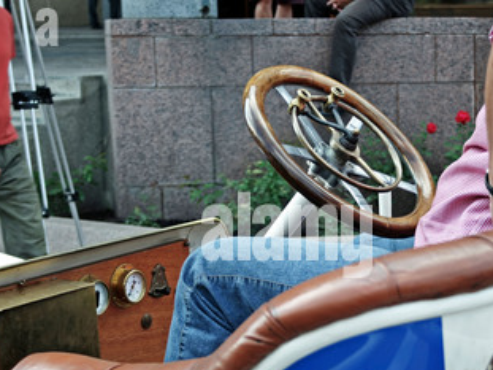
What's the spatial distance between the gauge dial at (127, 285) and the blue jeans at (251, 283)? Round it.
1 ft.
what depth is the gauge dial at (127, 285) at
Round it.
8 ft.
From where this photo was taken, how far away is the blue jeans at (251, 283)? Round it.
7 ft.
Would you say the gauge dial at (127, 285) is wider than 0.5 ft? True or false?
False.
